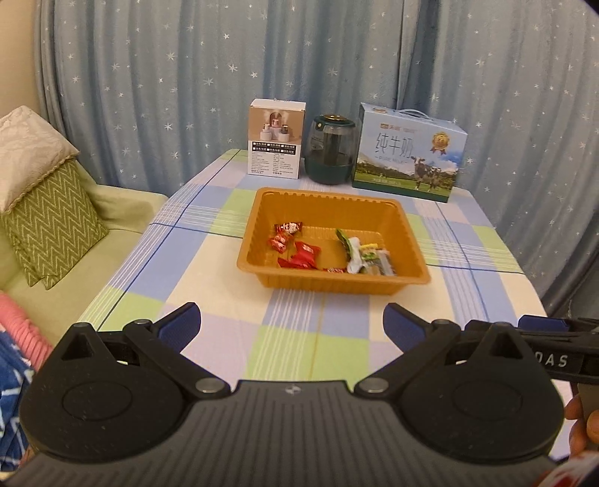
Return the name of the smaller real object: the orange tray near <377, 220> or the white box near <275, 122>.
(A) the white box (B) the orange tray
A
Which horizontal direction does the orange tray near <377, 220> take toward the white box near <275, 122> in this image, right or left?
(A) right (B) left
B
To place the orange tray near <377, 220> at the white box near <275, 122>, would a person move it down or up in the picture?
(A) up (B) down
A
